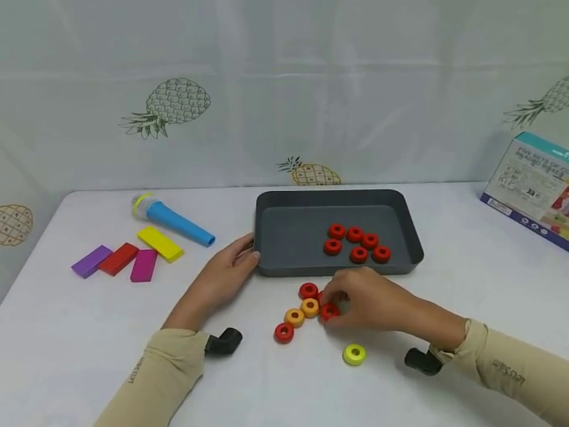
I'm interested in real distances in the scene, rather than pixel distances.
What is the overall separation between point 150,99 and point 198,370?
424mm

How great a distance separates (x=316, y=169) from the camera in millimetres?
716

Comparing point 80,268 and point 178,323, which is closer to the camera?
point 178,323

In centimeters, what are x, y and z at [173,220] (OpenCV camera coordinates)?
(-19.2, 1.4, 65.3)

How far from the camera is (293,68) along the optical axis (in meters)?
0.516

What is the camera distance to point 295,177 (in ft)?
2.404

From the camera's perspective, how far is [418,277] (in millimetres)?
601

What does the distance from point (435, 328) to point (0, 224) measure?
0.721m

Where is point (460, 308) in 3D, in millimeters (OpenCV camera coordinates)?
(267, 161, 559)

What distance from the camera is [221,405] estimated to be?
46.5 cm

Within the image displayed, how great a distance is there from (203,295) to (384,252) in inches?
11.58

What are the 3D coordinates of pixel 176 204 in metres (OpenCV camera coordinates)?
(-0.217, -0.020, 0.758)

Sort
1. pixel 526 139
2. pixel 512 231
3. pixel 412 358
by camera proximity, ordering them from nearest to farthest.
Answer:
1. pixel 412 358
2. pixel 526 139
3. pixel 512 231

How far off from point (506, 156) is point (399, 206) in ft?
0.653

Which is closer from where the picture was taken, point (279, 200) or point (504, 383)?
point (504, 383)

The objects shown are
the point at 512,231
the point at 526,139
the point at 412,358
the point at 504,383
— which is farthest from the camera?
the point at 512,231

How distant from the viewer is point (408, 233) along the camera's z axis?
0.624 metres

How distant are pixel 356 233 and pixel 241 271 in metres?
0.213

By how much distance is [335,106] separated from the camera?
1.883 ft

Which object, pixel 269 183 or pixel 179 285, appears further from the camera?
pixel 269 183

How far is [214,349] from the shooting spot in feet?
1.585

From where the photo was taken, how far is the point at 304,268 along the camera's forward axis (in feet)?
2.003

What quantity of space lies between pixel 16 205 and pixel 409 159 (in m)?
0.735
